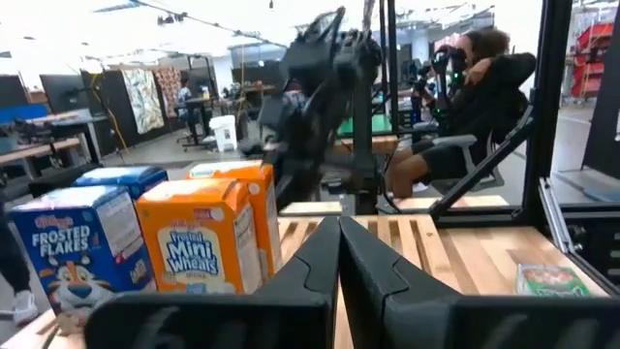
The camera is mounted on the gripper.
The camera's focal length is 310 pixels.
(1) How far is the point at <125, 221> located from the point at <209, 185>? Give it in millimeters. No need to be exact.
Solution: 92 mm
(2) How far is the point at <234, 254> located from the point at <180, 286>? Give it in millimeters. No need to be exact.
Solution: 53 mm
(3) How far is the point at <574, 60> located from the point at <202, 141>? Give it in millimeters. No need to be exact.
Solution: 5744 mm
